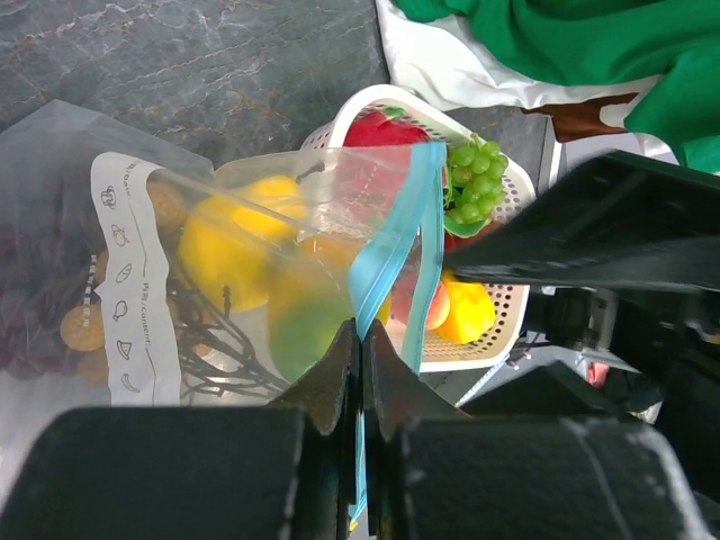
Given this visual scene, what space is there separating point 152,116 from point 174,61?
4.5cm

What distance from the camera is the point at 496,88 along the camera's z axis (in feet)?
1.728

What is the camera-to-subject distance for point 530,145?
71.9 cm

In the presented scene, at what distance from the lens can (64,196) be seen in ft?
0.918

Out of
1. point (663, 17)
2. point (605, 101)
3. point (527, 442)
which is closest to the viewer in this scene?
point (527, 442)

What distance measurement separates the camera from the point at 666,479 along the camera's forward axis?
0.031m

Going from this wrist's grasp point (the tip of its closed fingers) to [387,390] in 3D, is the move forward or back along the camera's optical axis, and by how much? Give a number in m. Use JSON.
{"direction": "back", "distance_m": 0.061}

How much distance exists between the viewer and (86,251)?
0.287 m

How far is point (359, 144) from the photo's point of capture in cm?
36.1

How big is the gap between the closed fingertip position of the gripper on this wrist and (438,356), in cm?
33.5

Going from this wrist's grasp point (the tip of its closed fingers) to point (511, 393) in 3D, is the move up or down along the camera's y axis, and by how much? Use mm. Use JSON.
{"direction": "down", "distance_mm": 42}

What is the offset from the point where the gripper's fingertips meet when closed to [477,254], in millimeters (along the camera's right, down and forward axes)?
(41, -25, 8)

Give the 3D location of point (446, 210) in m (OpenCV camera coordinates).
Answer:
(0.087, -0.067, 0.484)

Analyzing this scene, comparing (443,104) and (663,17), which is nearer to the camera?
(663,17)

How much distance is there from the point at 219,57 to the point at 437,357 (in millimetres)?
340

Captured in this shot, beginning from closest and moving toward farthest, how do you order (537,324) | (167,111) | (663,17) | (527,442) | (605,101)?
1. (527,442)
2. (167,111)
3. (663,17)
4. (605,101)
5. (537,324)

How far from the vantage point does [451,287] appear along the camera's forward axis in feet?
1.684

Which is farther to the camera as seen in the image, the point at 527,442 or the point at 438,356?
the point at 438,356

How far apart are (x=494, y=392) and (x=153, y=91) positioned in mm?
302

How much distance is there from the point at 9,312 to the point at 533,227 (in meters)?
0.301

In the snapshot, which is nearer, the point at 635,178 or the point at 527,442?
the point at 527,442

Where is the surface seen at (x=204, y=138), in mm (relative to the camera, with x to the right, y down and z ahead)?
(-127, -104, 343)

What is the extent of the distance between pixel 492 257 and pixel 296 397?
0.314 feet

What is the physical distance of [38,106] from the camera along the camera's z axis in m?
0.269

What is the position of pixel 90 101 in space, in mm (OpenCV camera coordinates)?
(-182, -112, 288)

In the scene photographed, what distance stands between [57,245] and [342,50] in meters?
0.304

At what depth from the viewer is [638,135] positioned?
482 millimetres
